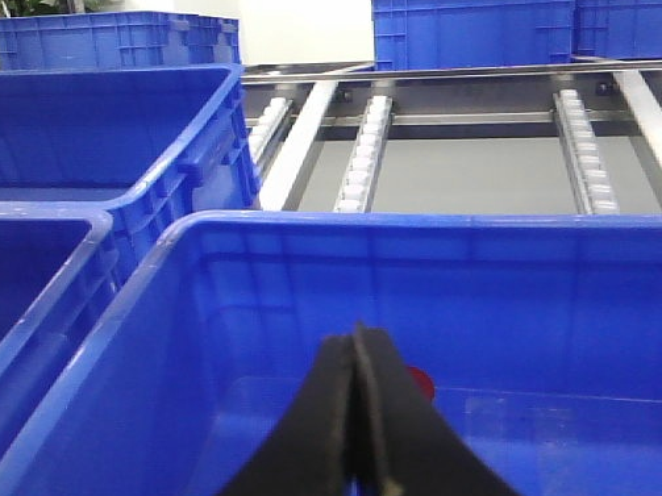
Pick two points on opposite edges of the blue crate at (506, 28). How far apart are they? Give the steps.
Actual size ≈ 40.0 cm
Edges: (375, 34), (572, 24)
Apparent size = √((572 − 375)² + (34 − 24)²) = 197 px
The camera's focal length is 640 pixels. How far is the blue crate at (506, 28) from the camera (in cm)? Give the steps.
Depth = focal length × actual size ÷ apparent size = 640 × 40.0 ÷ 197 = 129.9 cm
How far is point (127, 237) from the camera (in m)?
0.49
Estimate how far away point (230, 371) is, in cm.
52.9
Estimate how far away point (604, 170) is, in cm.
76.4
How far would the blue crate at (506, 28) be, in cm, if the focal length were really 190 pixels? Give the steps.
Depth = focal length × actual size ÷ apparent size = 190 × 40.0 ÷ 197 = 38.6 cm
